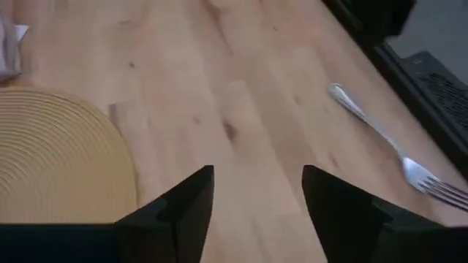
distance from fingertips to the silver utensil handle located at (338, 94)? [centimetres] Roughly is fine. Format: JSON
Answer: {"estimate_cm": 24}
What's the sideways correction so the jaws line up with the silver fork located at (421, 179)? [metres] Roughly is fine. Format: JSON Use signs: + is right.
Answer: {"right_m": 0.19}
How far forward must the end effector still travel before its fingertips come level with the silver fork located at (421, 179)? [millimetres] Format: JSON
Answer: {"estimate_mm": 125}
